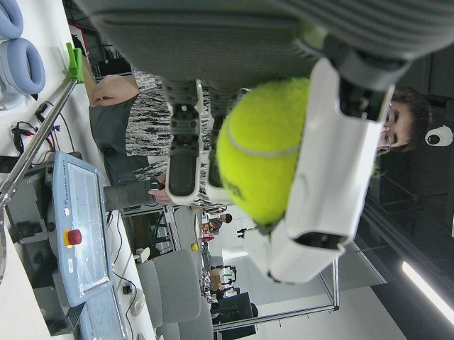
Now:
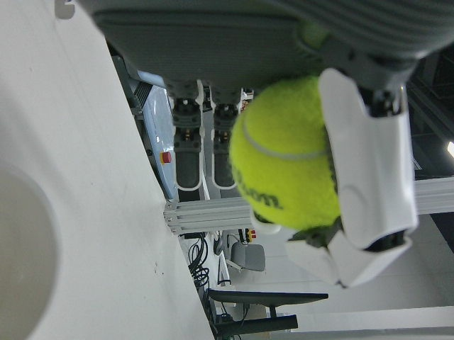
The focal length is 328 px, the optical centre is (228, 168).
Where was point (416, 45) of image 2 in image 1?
on the gripper
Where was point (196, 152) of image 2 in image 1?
moved
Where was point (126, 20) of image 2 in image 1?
on the gripper
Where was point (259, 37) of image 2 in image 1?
on the gripper
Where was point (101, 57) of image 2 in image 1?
[26, 316]
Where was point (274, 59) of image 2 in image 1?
on the gripper
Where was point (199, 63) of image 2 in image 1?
on the gripper
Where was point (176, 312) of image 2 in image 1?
out of view
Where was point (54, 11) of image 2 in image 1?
out of view
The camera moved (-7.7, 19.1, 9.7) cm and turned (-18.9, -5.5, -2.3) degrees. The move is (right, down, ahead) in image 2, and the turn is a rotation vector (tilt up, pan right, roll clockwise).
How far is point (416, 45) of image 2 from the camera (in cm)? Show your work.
In image 1: it moves with the camera, so can't triangulate
Depth ≈ 6.0 cm
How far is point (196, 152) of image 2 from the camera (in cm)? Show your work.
In image 1: it moved, so can't triangulate
Depth ≈ 19.3 cm
